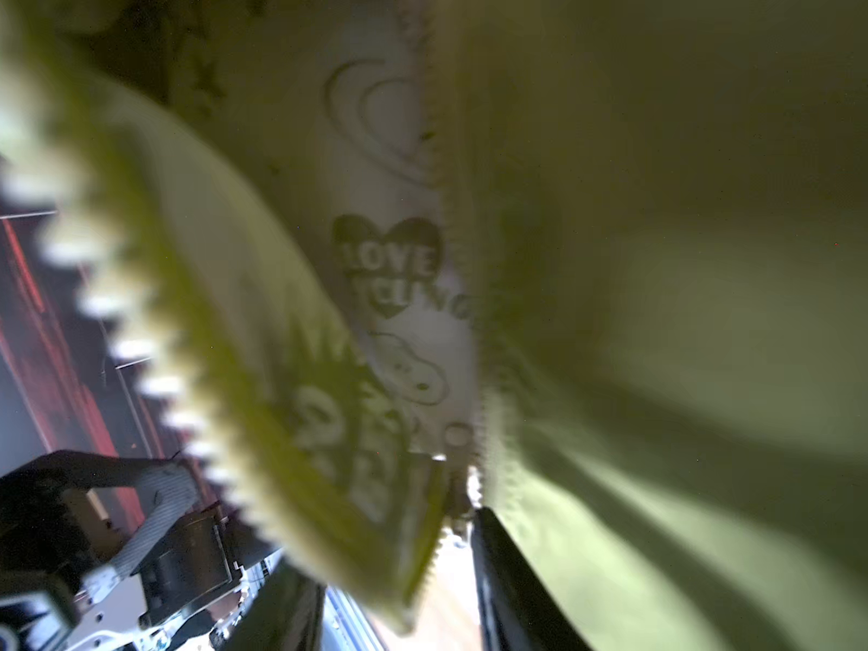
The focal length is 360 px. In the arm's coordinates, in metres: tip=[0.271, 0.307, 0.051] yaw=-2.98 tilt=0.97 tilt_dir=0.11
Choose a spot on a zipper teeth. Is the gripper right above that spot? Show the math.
Zipper teeth: pixel (281, 514)
Spot straight below the gripper: (489, 463)
Offset right in the picture ~ 0.006 m (as if seen from straight overhead; perspective puts the point's pixel left of the landing spot)
Offset up in the picture ~ 0.030 m (as if seen from straight overhead; perspective puts the point's pixel below the landing spot)
Picture right, in the arm's axes = (cos(yaw), sin(yaw)) = (cos(-2.98), sin(-2.98)) = (-0.987, -0.161)
Picture up, in the arm's axes = (-sin(yaw), cos(yaw)) = (0.161, -0.987)
Move = offset right * picture right + offset up * picture up = 0.006 * (-0.987, -0.161) + 0.030 * (0.161, -0.987) = (-0.001, -0.031) m
Goal = tip + move = (0.271, 0.307) + (-0.001, -0.031) = (0.270, 0.276) m
Length of the move = sqrt((-0.001)**2 + (-0.031)**2) = 0.031 m
Lined up (within 0.02 m)? 0.031 >= 0.02, so no
